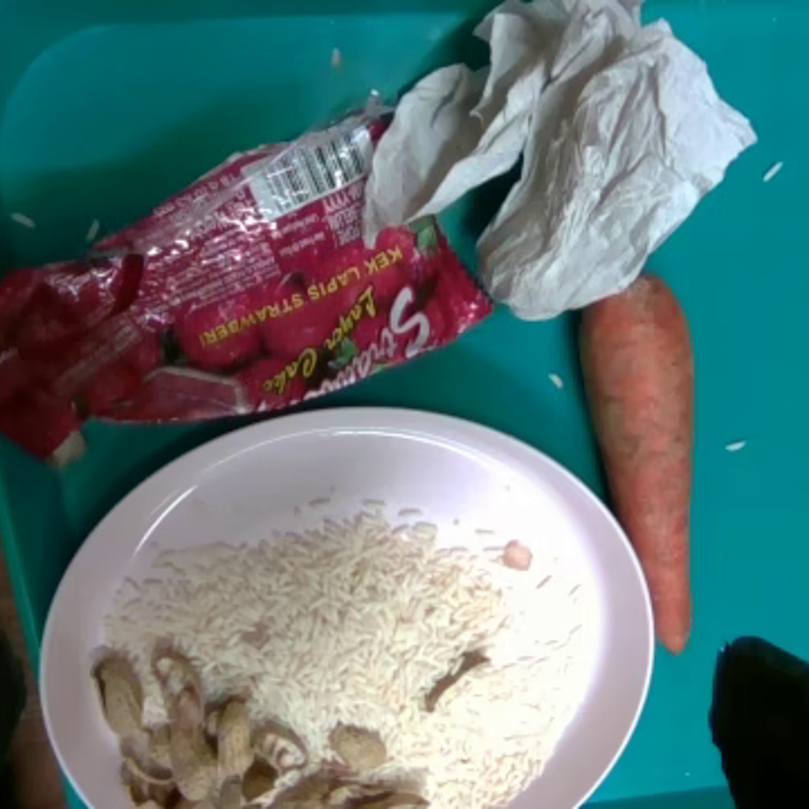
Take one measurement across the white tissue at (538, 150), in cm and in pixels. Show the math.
Actual span ≈ 6.4 cm
Endpoints: (445, 68), (652, 251)
Span in pixels = √((652 - 445)² + (251 - 68)²) = 276 px
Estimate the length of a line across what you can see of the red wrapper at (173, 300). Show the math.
Actual span ≈ 5.2 cm
Endpoints: (140, 220), (221, 415)
Span in pixels = √((221 - 140)² + (415 - 220)²) = 211 px
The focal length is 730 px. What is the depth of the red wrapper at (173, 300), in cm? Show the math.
Depth = focal length × actual span / span in pixels = 730 × 5.2 / 211 = 18.0 cm
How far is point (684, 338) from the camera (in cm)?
19.4
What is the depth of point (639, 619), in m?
0.227
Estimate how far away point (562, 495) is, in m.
0.210
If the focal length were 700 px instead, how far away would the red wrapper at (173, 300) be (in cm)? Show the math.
Depth = focal length × actual span / span in pixels = 700 × 5.2 / 211 = 17.3 cm
